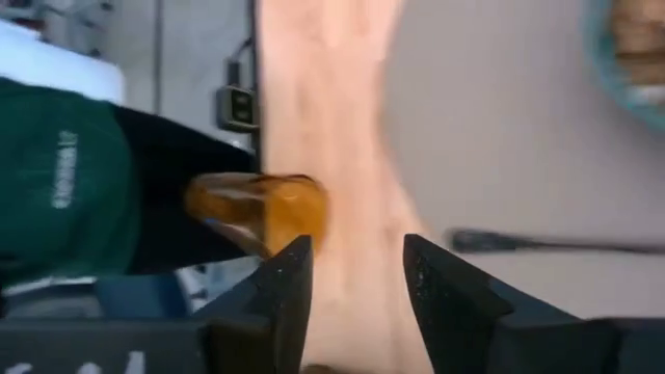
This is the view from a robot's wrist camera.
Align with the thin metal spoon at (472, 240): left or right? Right
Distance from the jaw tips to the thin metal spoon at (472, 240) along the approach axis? 5.4 in
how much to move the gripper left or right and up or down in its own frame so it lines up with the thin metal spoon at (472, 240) 4.0 in right, then 2.9 in down
